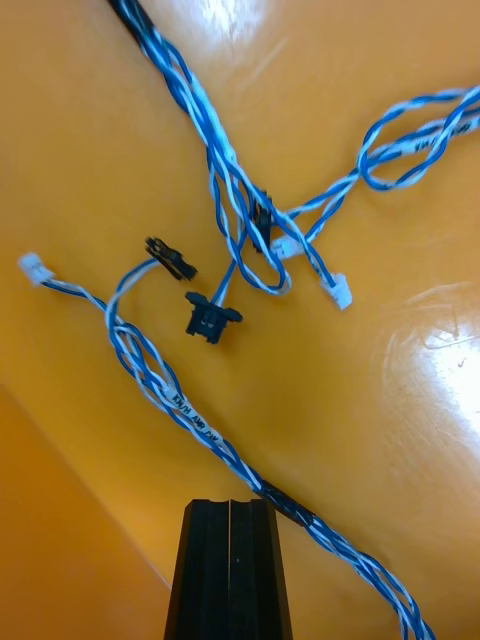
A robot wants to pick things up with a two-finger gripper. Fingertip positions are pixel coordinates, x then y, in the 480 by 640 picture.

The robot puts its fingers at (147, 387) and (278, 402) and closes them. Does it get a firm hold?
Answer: No

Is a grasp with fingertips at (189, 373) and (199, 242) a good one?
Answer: Yes

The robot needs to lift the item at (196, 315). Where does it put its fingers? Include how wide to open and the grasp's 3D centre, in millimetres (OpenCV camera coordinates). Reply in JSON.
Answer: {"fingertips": [[155, 270], [271, 349]], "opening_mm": 38, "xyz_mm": [-5, -3, 107]}

